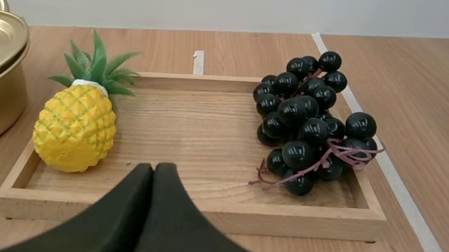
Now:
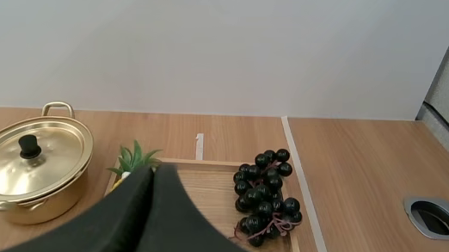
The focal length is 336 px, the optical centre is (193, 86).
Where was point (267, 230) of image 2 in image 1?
[324, 164]
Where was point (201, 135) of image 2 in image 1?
[201, 52]
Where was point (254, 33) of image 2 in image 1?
out of view
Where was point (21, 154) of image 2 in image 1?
out of view
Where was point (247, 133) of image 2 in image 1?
[266, 51]
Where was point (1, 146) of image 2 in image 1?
out of view
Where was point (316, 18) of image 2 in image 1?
out of view
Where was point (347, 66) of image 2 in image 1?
out of view
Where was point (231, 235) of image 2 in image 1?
[253, 179]
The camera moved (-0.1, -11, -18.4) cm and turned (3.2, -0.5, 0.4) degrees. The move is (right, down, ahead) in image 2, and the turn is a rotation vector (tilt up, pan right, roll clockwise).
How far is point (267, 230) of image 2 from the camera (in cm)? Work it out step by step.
In image 1: (324, 164)
Lens distortion: small
With the camera's turn undone = (324, 164) rotated by (-3.2, 0.5, -0.4) degrees = (330, 183)
Shift in x = 330 - 267 = 63 px
Pixels from centre = 330 - 193 = 137 px
Depth = (focal length * move right - pixels from centre * move ahead) / shift = (336 * (-0.1) - 137 * (-18.4)) / 63 = (-33.6 - (-2520.8)) / 63 = 2487.2 / 63 = 39.5 cm
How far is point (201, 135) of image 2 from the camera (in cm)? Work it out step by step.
In image 1: (201, 52)
Lens distortion: small
With the camera's turn undone = (201, 52) rotated by (-3.2, 0.5, -0.4) degrees = (204, 71)
Shift in y = 71 - 135 = -64 px
Pixels from centre = 71 - 86 = -15 px
Depth = (focal length * move down - pixels from centre * move ahead) / shift = (336 * (-11) - (-15) * (-18.4)) / (-64) = (-3696 - 276) / (-64) = -3972 / (-64) = 62.1 cm
